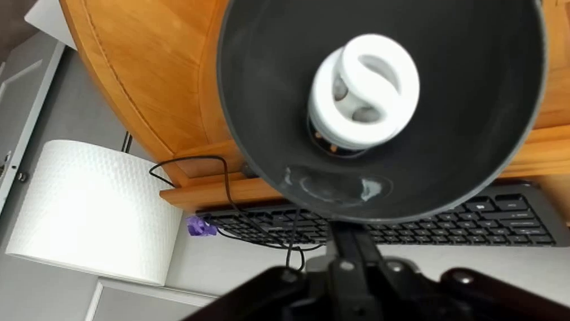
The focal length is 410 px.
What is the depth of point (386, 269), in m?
0.126
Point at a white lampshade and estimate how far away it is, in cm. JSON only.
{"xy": [97, 223], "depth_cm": 77.2}
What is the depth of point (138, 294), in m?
1.058
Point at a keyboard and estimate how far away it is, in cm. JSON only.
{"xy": [510, 216], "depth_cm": 35.5}
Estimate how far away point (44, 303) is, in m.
1.398
